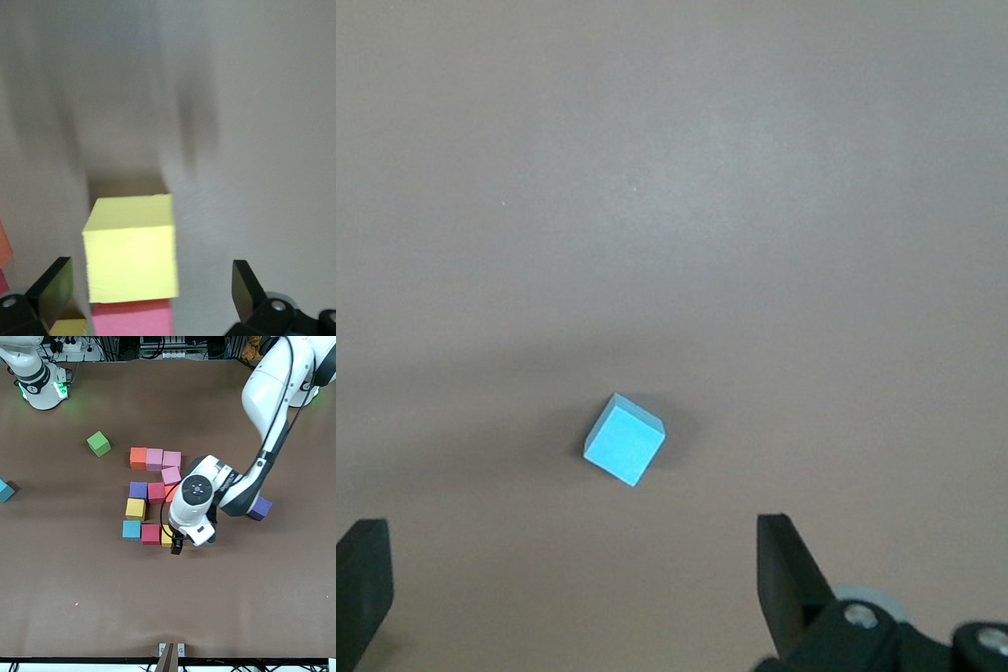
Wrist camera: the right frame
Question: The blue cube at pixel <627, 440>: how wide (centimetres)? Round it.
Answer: 6 cm

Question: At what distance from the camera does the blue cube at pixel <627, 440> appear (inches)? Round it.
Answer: 24 in

